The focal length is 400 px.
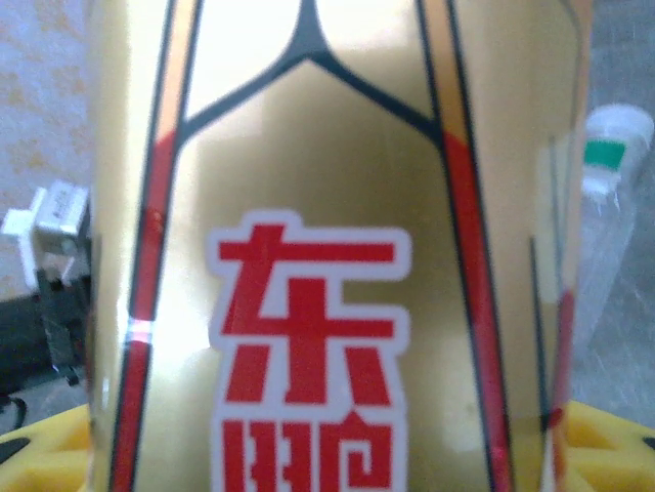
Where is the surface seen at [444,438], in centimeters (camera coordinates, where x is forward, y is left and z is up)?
(5.1, -1.5, -2.5)

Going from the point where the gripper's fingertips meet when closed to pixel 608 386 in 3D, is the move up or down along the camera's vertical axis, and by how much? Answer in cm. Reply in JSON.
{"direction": "down", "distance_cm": 5.3}

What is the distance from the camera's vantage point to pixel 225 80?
54mm

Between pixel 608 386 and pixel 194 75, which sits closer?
pixel 194 75

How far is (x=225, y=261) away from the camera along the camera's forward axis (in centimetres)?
5.4

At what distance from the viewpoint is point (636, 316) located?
0.249 m

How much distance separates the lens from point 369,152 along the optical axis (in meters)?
0.053

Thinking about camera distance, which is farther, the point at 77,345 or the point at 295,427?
the point at 77,345

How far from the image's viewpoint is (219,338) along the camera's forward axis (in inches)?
2.10

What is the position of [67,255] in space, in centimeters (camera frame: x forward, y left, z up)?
(27.2, 18.2, -0.9)

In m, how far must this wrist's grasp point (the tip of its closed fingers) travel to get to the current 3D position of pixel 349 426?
0.043

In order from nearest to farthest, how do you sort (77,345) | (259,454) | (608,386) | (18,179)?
(259,454)
(77,345)
(608,386)
(18,179)

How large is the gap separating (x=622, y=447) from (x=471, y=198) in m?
0.046

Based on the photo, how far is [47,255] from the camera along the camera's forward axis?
26.8 centimetres

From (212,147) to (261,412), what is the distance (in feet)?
0.117

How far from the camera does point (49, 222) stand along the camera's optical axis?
259mm

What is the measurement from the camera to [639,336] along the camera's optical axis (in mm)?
244

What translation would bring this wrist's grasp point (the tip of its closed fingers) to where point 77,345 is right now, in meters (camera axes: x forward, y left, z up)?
(0.125, 0.140, -0.022)

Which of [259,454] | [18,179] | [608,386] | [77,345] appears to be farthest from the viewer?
[18,179]

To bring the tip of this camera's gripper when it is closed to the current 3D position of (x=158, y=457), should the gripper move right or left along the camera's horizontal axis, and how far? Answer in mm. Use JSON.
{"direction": "left", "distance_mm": 23}

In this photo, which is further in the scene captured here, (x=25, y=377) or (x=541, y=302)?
(x=25, y=377)

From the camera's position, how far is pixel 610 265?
26.6cm

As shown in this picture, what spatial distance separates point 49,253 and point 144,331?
10.63 inches

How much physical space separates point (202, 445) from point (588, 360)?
27.4 cm

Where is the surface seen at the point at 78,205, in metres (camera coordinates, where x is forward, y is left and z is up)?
(0.273, 0.174, 0.026)

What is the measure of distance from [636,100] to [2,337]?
44.8cm

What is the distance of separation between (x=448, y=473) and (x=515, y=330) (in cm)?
2.1
